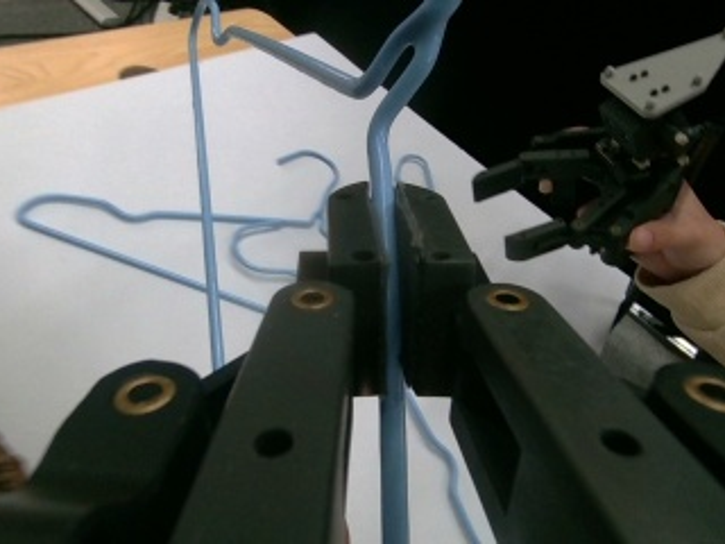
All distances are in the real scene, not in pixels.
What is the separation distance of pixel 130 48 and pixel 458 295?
0.562 metres

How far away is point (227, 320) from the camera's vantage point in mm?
339

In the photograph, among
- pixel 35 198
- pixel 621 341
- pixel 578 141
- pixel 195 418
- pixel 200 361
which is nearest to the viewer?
pixel 195 418

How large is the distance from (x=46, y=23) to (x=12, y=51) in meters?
1.377

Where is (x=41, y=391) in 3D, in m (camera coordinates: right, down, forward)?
(-0.177, 0.066, 0.266)

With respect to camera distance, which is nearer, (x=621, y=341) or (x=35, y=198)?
(x=35, y=198)

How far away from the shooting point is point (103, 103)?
0.418 meters

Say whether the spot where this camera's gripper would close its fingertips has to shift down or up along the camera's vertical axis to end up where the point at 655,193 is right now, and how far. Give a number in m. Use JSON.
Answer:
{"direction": "up", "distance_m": 0.045}

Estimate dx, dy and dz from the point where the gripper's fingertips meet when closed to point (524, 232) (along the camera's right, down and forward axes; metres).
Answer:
(0.104, -0.022, 0.219)

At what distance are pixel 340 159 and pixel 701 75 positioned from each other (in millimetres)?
303

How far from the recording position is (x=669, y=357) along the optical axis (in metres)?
1.570

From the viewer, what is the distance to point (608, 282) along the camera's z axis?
537mm

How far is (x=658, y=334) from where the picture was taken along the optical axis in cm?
157.1

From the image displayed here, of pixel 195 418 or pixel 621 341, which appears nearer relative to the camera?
pixel 195 418

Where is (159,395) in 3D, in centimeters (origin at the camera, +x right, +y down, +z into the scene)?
(-2.5, 1.5, 6.0)

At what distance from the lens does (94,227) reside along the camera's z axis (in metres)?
0.341

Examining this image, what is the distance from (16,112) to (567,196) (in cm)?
43.7

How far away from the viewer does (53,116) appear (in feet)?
1.271

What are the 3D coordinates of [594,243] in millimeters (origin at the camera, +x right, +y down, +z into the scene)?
(152, -19, 324)

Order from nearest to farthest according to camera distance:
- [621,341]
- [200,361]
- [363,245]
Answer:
1. [363,245]
2. [200,361]
3. [621,341]

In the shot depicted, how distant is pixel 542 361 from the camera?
6.1 centimetres

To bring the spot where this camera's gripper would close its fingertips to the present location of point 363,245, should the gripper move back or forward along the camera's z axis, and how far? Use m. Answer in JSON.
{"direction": "back", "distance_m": 0.020}

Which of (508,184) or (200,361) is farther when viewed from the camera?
(508,184)

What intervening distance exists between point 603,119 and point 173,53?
0.448 meters

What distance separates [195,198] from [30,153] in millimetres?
122

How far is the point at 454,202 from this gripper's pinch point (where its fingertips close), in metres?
0.435

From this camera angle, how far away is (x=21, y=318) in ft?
0.937
